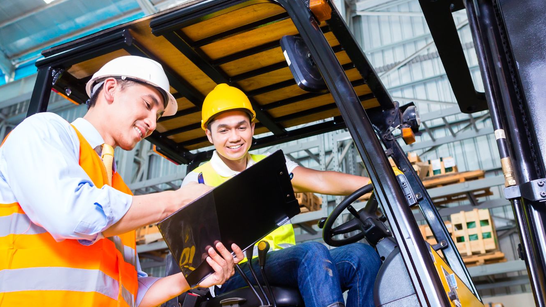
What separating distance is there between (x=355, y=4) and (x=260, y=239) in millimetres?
13527

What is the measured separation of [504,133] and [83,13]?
49.1 ft

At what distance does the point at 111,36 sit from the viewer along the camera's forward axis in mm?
2804

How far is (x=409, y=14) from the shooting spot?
13.4 metres

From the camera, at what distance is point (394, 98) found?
13.1 m

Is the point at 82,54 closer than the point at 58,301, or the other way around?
the point at 58,301

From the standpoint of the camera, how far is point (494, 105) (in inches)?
83.5

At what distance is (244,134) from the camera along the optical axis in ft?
10.6

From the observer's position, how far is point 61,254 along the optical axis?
83.4 inches

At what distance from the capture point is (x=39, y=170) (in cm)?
200

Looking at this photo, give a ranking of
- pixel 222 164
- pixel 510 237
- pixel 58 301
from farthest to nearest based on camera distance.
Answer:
1. pixel 510 237
2. pixel 222 164
3. pixel 58 301

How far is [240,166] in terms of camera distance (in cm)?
332

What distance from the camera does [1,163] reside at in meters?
2.22

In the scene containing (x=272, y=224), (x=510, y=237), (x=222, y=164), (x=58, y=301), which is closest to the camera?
(x=58, y=301)

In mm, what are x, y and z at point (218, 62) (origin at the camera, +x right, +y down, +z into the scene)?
(-315, -532, 3106)

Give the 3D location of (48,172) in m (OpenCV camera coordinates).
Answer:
(-0.80, 0.06, 1.99)

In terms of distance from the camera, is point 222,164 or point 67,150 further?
point 222,164

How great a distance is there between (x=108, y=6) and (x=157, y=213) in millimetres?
14133

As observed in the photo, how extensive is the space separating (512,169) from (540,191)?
135 mm

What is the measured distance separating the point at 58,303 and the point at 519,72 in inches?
77.3

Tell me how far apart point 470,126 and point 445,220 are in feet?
11.4

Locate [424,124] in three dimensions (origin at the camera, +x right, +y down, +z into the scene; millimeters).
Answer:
(3284, -625, 11261)

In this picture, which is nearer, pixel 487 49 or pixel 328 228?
pixel 487 49
